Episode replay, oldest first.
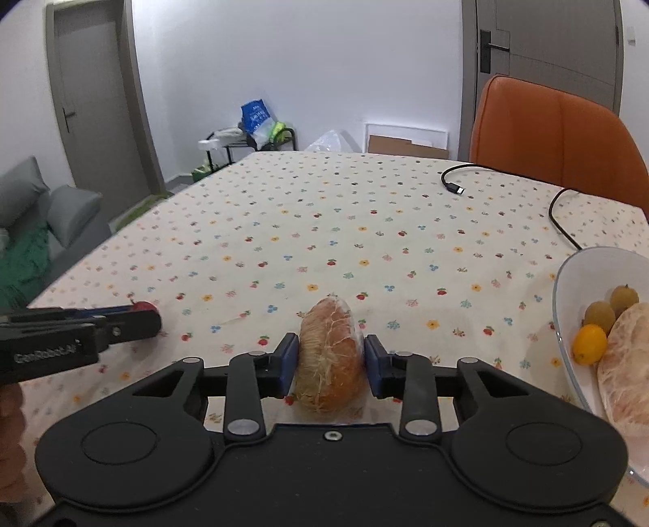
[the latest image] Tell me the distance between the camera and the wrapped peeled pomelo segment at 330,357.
4.8in
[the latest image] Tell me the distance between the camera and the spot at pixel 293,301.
8.2in
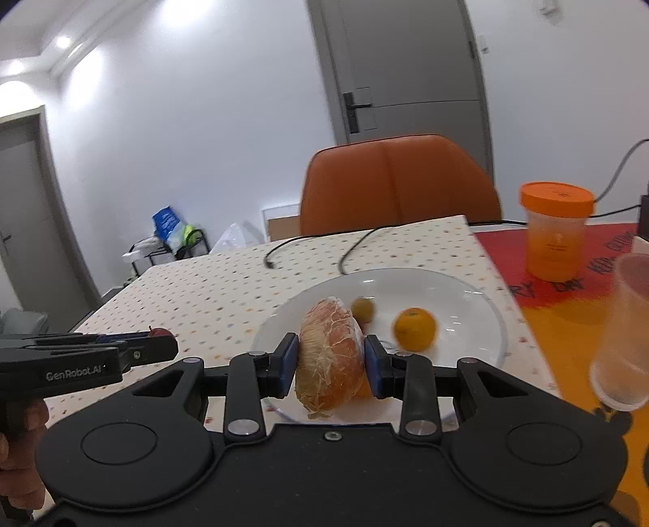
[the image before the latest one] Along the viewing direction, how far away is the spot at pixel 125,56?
62.0in
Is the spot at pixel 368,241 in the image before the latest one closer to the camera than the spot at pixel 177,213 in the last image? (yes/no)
yes
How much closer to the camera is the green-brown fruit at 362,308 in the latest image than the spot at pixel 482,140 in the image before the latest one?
5.1in
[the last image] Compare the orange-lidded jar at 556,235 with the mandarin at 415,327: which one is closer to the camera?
the mandarin
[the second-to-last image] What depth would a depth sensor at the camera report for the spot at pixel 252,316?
7.9in
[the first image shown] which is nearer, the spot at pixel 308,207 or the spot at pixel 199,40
the spot at pixel 308,207
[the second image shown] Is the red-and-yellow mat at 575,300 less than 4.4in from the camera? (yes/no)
no
